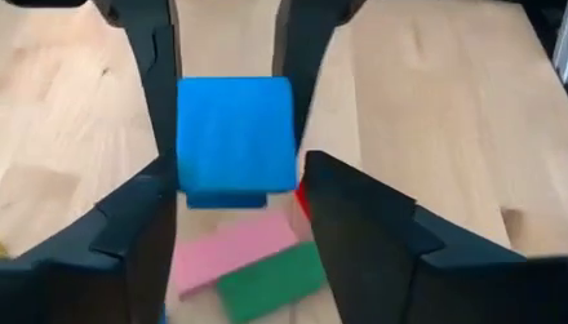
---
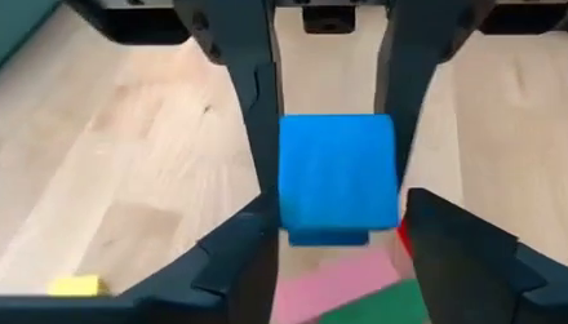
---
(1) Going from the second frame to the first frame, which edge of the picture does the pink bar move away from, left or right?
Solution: right
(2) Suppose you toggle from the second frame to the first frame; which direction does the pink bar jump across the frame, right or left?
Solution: left
